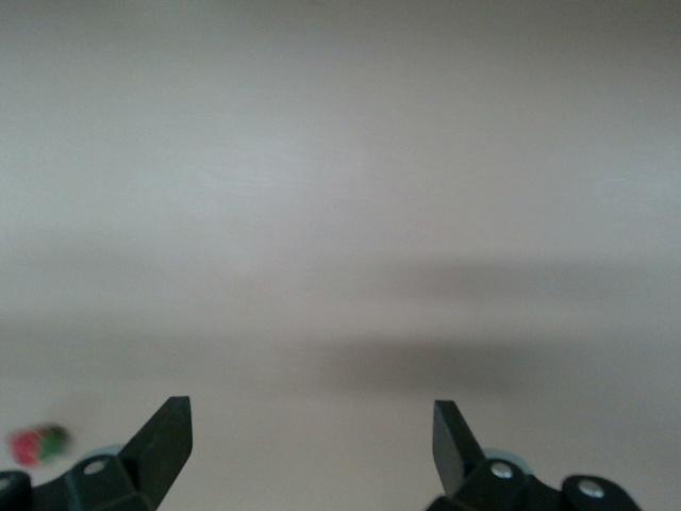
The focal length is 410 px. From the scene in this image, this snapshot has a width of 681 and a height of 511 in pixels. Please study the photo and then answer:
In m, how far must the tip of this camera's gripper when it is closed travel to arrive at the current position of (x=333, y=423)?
0.210

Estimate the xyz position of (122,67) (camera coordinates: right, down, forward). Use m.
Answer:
(-0.184, -0.159, 0.341)

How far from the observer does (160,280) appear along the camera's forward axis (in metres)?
0.361

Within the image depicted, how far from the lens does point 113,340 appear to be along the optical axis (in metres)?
0.372

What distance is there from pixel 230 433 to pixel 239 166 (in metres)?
0.237

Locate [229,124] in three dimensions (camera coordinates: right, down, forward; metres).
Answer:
(-0.094, -0.110, 0.339)

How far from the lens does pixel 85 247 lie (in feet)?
1.193

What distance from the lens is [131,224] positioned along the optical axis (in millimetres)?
357

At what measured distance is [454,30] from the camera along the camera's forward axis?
31.4 cm

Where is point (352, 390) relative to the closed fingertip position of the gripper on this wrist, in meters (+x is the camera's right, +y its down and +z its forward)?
(0.019, 0.054, 0.188)

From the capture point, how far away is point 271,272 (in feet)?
1.153

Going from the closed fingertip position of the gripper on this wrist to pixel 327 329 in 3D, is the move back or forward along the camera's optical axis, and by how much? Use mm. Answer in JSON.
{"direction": "forward", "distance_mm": 186}

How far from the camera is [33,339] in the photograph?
0.378m

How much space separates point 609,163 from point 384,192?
0.566 ft

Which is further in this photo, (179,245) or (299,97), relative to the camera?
(179,245)

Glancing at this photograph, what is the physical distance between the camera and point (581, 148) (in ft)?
1.027

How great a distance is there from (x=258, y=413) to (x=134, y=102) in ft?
0.942

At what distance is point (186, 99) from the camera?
1.114ft

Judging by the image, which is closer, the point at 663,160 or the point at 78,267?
the point at 663,160

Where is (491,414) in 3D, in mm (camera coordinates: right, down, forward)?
(124, 132, 344)

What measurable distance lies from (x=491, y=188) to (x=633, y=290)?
138 mm

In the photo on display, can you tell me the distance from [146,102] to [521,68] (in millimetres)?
303

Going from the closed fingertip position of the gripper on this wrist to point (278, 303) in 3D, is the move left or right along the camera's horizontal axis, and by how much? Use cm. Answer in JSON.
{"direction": "left", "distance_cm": 4.5}

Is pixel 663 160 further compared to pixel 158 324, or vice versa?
pixel 158 324

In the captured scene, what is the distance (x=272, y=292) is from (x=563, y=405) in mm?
260
